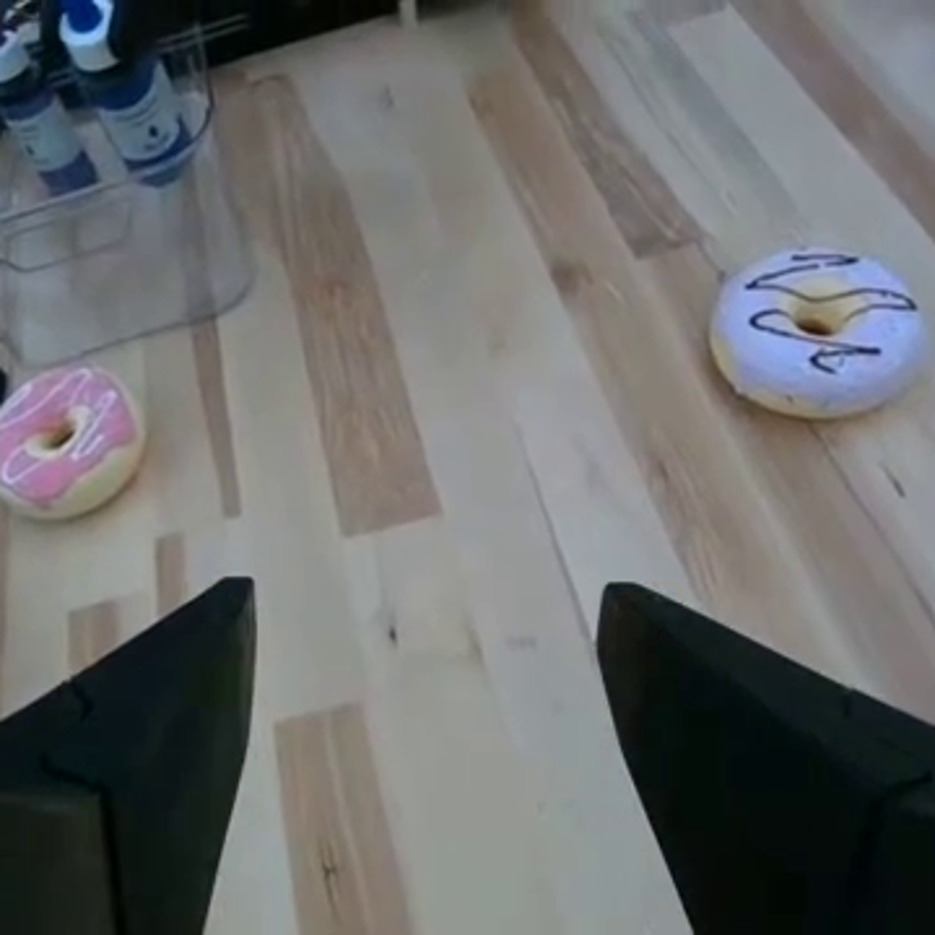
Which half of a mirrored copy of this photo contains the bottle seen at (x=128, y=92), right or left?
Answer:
Right
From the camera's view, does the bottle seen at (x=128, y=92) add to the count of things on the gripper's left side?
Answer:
Yes
